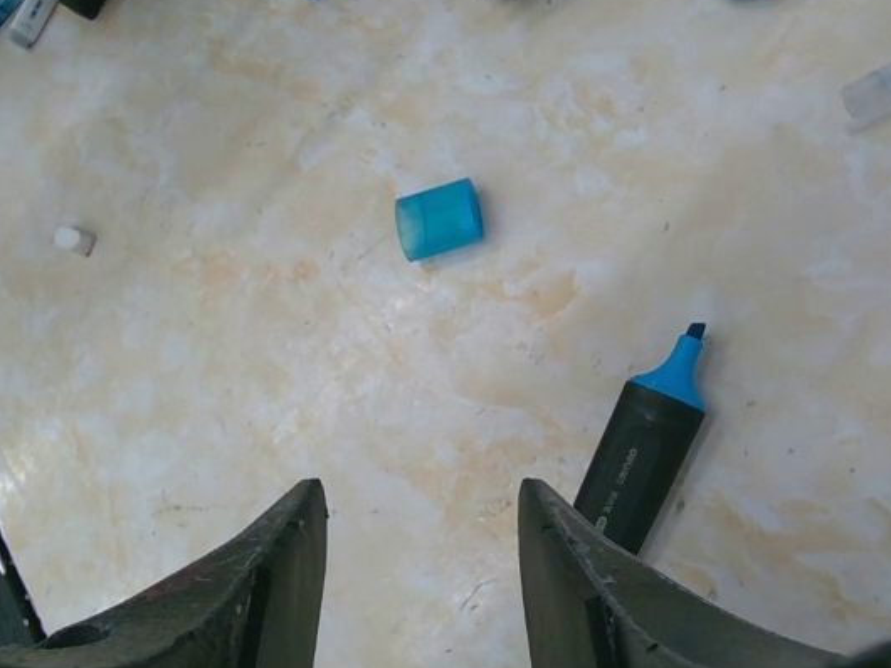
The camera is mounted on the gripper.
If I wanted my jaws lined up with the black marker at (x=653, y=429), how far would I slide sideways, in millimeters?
It comes to 72 mm right.
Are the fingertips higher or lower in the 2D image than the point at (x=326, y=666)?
In the 2D image, the fingertips appear higher than the point at (x=326, y=666).
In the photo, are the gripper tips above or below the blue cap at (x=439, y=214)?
In the photo, the gripper tips are below the blue cap at (x=439, y=214).
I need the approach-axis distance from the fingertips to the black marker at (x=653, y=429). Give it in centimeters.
Around 6.2 cm forward.
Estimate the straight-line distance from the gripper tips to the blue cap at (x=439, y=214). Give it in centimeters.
The gap is 15.9 cm.
